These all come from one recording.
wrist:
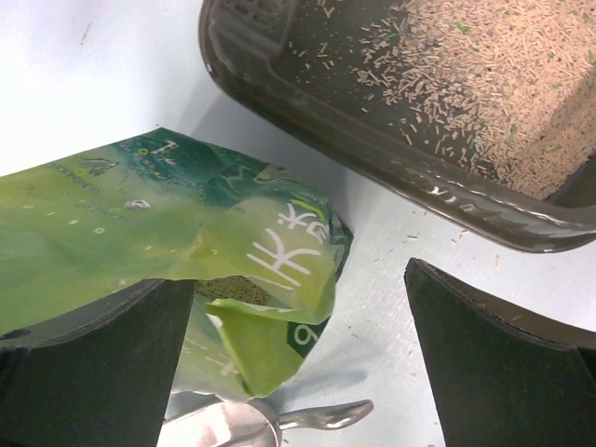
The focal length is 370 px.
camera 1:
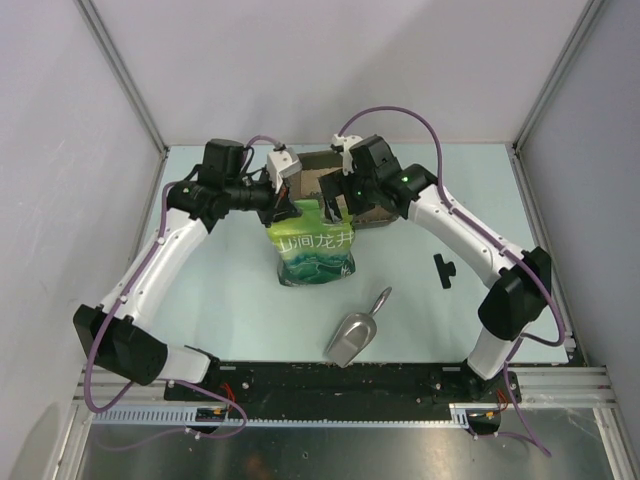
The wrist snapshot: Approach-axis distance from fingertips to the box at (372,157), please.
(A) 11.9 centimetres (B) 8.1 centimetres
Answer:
A
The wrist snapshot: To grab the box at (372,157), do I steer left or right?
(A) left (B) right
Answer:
B
